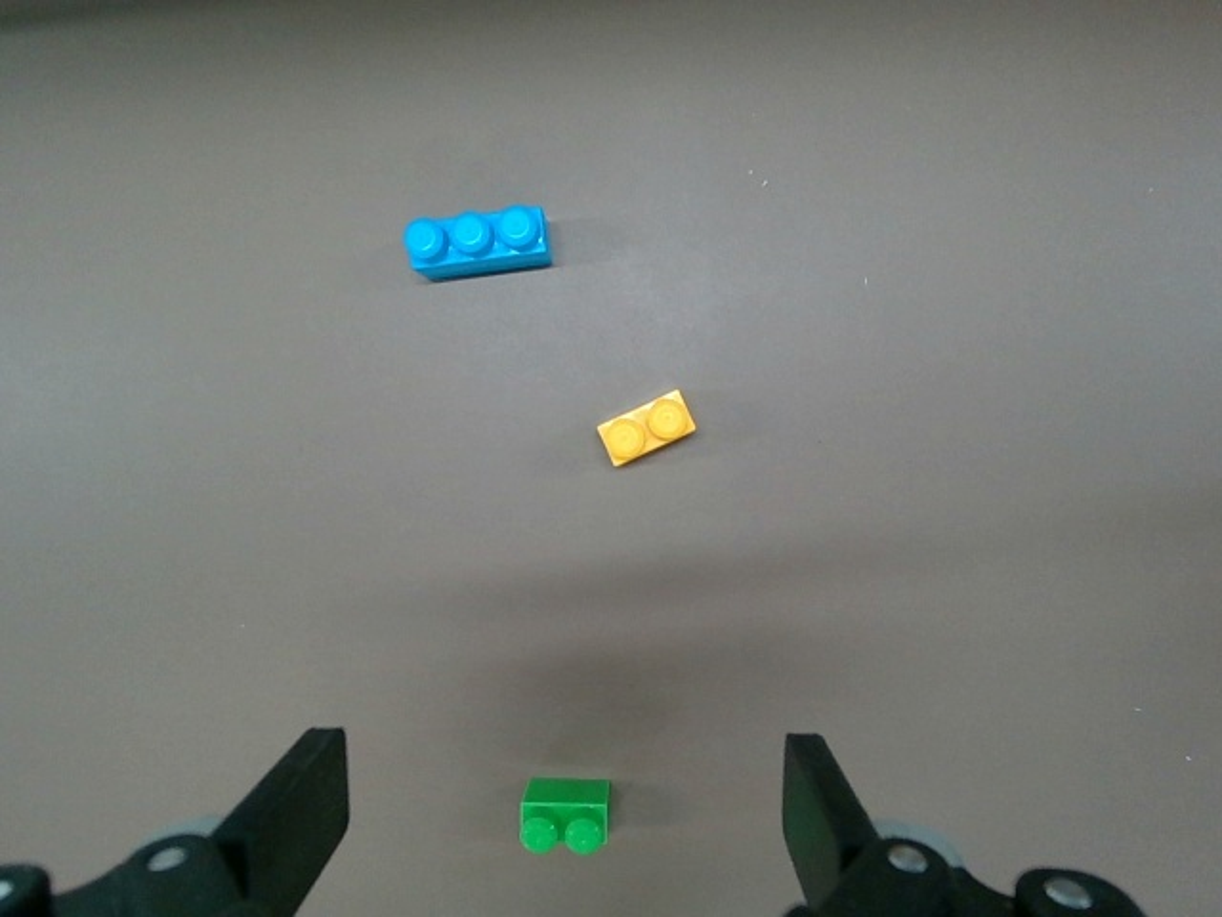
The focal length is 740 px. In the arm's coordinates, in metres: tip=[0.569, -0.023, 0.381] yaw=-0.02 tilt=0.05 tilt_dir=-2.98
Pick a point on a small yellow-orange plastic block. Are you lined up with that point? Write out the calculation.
Small yellow-orange plastic block: at (659, 421)
Going straight down, the gripper lands at: (627, 500)
Error right in the picture: about 0.024 m
Error up in the picture: about 0.059 m
Picture right, in the arm's axes = (cos(yaw), sin(yaw)) = (cos(-0.02), sin(-0.02)) = (1.000, -0.020)
Picture up, in the arm's axes = (-sin(yaw), cos(yaw)) = (0.020, 1.000)
Move = error right * picture right + error up * picture up = 0.024 * (1.000, -0.020) + 0.059 * (0.020, 1.000) = (0.025, 0.059) m
Goal = tip + move = (0.569, -0.023) + (0.025, 0.059) = (0.594, 0.036) m
Distance to move = sqrt(0.025^2 + 0.059^2) = 0.064 m
Lined up (within 0.02 m)? 0.064 >= 0.02, so no
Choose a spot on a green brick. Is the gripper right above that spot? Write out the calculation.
Green brick: at (569, 810)
Going straight down, the gripper lands at: (627, 500)
Error right in the picture: about -0.044 m
Error up in the picture: about -0.217 m
Picture right, in the arm's axes = (cos(yaw), sin(yaw)) = (cos(-0.02), sin(-0.02)) = (1.000, -0.020)
Picture up, in the arm's axes = (-sin(yaw), cos(yaw)) = (0.020, 1.000)
Move = error right * picture right + error up * picture up = -0.044 * (1.000, -0.020) + (-0.217) * (0.020, 1.000) = (-0.048, -0.216) m
Goal = tip + move = (0.569, -0.023) + (-0.048, -0.216) = (0.521, -0.239) m
Distance to move = sqrt((-0.048)^2 + (-0.216)^2) = 0.221 m
Lined up (within 0.02 m)? 0.221 >= 0.02, so no
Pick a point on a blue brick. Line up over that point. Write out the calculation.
Blue brick: at (472, 243)
Going straight down, the gripper lands at: (627, 500)
Error right in the picture: about -0.100 m
Error up in the picture: about 0.181 m
Picture right, in the arm's axes = (cos(yaw), sin(yaw)) = (cos(-0.02), sin(-0.02)) = (1.000, -0.020)
Picture up, in the arm's axes = (-sin(yaw), cos(yaw)) = (0.020, 1.000)
Move = error right * picture right + error up * picture up = -0.100 * (1.000, -0.020) + 0.181 * (0.020, 1.000) = (-0.096, 0.183) m
Goal = tip + move = (0.569, -0.023) + (-0.096, 0.183) = (0.473, 0.160) m
Distance to move = sqrt((-0.096)^2 + 0.183^2) = 0.207 m
Already lined up (within 0.02 m)? 0.207 >= 0.02, so no
